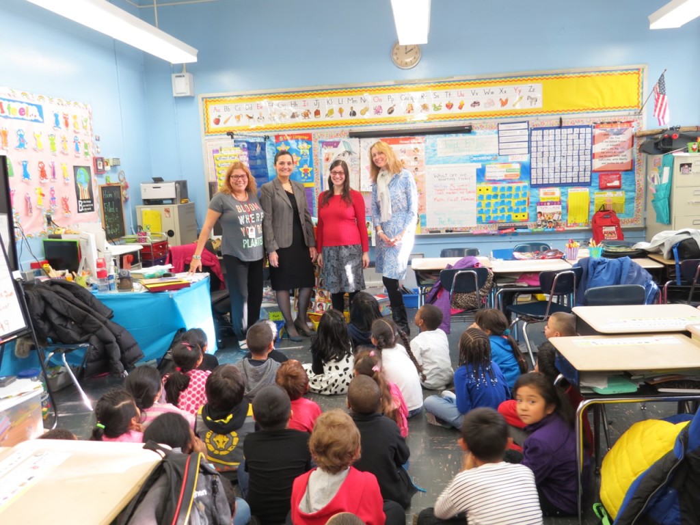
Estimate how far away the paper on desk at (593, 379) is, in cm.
213.4
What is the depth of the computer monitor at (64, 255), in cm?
441.4
